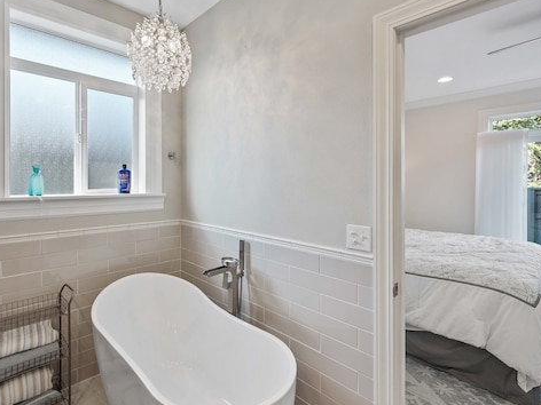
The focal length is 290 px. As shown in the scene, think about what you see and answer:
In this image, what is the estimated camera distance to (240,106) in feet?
6.21

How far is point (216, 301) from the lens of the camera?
2.15m

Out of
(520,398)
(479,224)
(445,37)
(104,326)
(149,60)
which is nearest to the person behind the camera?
(149,60)

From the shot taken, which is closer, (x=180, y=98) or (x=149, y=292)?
(x=149, y=292)

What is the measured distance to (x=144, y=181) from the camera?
2.21 m

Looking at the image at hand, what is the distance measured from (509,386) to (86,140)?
3.24 metres

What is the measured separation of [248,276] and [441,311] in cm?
142

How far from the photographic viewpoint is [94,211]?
191cm

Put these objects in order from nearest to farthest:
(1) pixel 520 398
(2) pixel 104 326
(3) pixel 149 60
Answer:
(3) pixel 149 60 < (2) pixel 104 326 < (1) pixel 520 398

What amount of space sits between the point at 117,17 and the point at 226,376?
250 centimetres

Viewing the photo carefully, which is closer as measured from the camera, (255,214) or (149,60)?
(149,60)

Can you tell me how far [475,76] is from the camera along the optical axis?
368 centimetres

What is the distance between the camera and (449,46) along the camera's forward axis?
2.82 meters

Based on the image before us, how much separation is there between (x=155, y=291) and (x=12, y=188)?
1.12 meters

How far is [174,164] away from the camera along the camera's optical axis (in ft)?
7.78

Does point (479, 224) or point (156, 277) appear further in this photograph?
point (479, 224)

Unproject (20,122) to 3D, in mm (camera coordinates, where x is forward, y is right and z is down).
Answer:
(1694, -1591, -505)

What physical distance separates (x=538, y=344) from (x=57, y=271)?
293cm

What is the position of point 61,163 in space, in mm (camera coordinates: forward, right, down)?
(1874, -1443, -273)

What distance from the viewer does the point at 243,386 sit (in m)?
1.56

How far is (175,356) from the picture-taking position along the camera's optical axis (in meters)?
1.91

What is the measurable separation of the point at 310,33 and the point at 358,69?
0.37 metres

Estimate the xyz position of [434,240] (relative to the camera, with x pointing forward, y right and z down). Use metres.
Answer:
(3.31, 1.72, 0.40)
